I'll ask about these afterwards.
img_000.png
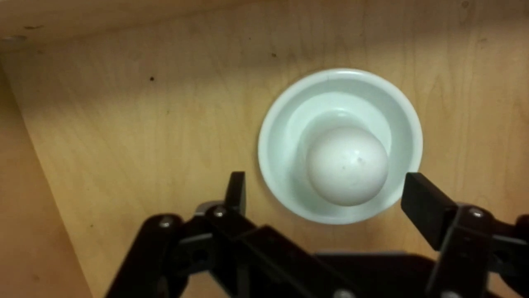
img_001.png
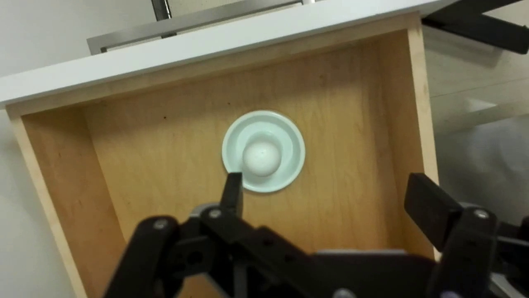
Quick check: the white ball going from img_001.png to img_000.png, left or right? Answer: Right
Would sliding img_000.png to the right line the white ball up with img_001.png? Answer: No
